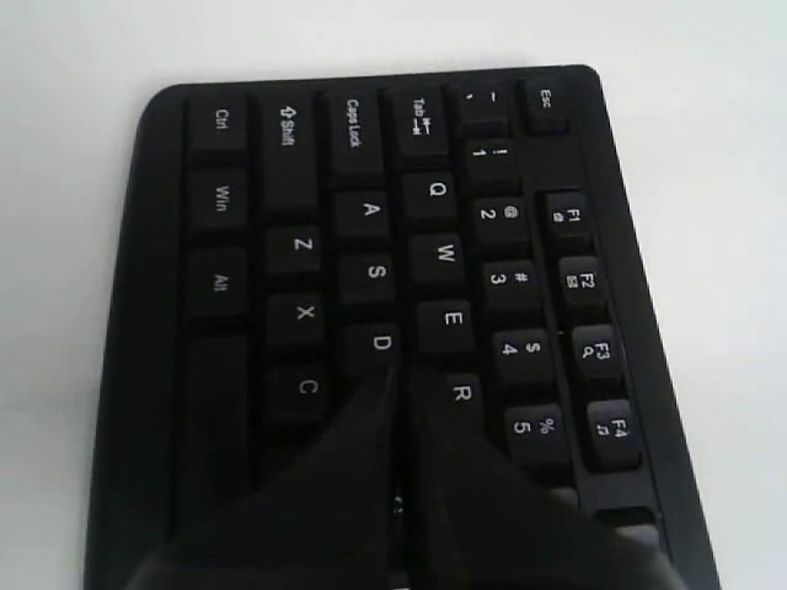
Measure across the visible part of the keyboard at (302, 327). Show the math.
Real size: about 14.3 cm
Edges: (108, 328), (655, 327)
Apparent size = sqrt((655 - 108)^2 + (328 - 327)^2) = 547 px
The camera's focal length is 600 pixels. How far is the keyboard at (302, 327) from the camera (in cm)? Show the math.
Distance from the camera = focal length * real size / apparent size = 600 * 14.3 / 547 = 15.7 cm
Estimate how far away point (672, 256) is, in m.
0.19
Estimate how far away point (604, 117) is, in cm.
18.2
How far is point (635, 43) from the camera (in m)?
0.22
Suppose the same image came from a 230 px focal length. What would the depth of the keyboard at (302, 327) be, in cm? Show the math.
Distance from the camera = focal length * real size / apparent size = 230 * 14.3 / 547 = 6.0 cm
